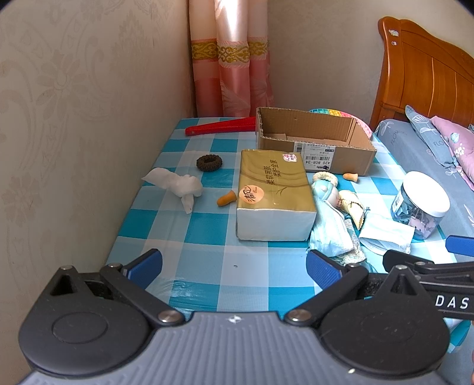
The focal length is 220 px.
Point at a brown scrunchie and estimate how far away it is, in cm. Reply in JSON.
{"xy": [206, 163], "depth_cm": 39.6}
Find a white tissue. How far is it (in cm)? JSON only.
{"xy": [186, 186], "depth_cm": 31.9}
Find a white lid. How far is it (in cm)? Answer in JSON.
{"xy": [422, 189], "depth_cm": 25.5}
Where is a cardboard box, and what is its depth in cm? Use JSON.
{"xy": [336, 138], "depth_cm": 46.9}
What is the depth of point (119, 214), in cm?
30.7
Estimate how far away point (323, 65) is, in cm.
98.5
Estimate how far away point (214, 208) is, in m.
0.334
